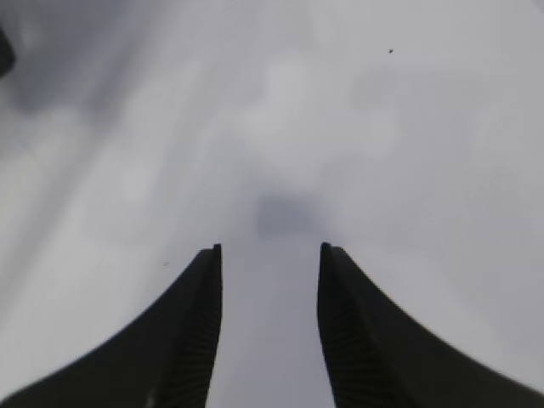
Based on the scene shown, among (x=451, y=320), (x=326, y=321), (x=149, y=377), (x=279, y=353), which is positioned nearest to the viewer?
(x=149, y=377)

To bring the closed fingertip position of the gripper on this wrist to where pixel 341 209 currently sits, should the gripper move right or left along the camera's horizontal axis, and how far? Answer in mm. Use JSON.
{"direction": "right", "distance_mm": 48}

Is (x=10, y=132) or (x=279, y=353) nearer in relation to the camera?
(x=10, y=132)

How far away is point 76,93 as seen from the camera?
0.707 feet

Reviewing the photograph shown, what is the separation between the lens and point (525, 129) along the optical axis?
1.251 feet

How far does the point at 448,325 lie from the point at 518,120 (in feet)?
0.635

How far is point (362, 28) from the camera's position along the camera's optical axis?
30.0 cm

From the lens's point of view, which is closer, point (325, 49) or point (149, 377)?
point (149, 377)

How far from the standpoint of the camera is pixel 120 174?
0.224 m

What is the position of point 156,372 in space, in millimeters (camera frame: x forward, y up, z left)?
(64, -28, 18)

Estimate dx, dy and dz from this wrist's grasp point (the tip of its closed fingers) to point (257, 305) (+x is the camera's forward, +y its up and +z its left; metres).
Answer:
(0.135, -0.047, 0.009)

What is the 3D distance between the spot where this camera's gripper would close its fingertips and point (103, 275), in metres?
0.133

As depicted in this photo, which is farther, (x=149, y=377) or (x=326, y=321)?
(x=326, y=321)

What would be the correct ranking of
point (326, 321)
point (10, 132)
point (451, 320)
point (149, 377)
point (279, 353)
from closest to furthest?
point (149, 377) → point (326, 321) → point (10, 132) → point (279, 353) → point (451, 320)

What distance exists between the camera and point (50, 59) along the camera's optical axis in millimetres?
210

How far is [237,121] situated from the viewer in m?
0.255

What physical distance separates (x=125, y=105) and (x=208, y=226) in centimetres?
8.1

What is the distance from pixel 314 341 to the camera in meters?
0.273

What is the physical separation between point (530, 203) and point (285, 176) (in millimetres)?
251

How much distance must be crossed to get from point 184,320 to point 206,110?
7.13 inches

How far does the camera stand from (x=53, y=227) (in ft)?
0.687

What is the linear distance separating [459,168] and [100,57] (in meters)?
0.275

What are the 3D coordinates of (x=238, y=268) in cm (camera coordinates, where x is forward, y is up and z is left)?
(25.2, -4.8, 2.1)

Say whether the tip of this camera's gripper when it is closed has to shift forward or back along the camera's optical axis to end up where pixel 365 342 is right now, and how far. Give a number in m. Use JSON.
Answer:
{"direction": "back", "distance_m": 0.047}

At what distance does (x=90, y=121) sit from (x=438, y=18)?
0.900 feet

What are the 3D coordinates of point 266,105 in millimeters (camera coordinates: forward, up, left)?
(264, 52, 5)

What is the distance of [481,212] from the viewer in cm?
34.9
